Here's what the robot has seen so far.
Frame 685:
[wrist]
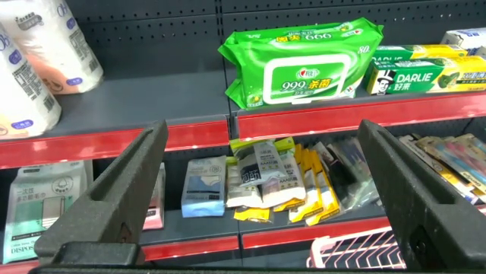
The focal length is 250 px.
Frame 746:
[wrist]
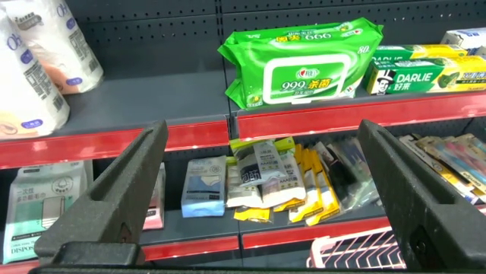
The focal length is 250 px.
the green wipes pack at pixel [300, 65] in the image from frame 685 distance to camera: 32.3 cm.
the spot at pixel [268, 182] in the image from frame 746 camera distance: 74.5 cm.
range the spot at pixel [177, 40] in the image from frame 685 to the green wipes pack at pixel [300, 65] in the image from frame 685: 35.7 cm.
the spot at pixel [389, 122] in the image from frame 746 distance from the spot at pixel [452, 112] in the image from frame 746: 10.4 cm.
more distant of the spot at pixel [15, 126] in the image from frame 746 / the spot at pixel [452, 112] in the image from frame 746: The spot at pixel [452, 112] in the image from frame 746.
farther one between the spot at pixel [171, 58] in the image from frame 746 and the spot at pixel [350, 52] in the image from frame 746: The spot at pixel [171, 58] in the image from frame 746.
